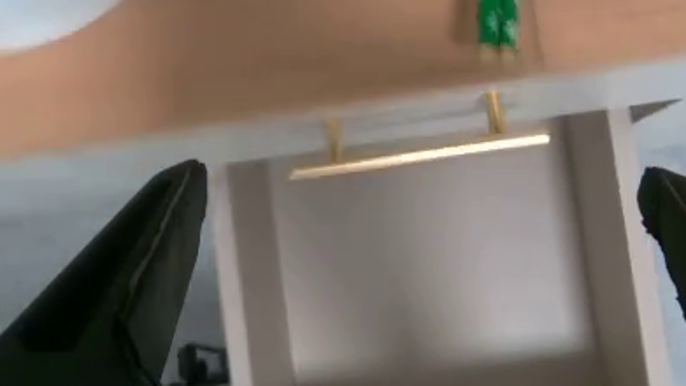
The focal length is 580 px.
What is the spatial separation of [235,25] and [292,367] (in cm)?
45.2

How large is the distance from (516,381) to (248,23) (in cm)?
48.8

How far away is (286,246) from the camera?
0.616 meters

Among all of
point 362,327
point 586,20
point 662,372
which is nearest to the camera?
point 586,20

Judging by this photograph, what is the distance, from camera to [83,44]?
9.22 inches

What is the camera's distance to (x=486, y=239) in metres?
0.603

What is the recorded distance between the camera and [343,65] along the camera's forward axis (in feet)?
0.723

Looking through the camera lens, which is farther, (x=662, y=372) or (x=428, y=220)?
(x=428, y=220)

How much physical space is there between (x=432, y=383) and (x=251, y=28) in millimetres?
470

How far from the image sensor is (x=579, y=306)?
0.576 meters

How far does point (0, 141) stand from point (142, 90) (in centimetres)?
6.1

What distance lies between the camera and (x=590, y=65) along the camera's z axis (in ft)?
0.680

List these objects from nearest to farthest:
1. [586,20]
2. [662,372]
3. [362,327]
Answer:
[586,20]
[662,372]
[362,327]

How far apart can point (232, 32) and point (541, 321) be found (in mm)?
475

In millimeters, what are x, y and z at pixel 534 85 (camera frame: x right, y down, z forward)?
(74, -42, 217)

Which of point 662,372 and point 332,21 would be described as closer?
point 332,21

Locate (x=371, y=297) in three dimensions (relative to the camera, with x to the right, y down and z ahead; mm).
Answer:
(31, 112, 615)

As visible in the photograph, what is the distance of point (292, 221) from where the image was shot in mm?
617

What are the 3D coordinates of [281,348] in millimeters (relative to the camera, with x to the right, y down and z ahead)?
(-60, 155, 578)

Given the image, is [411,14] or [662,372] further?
[662,372]

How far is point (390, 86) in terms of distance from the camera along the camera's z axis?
21.7 cm

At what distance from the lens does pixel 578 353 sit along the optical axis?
0.570 m

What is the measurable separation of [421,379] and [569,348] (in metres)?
0.155
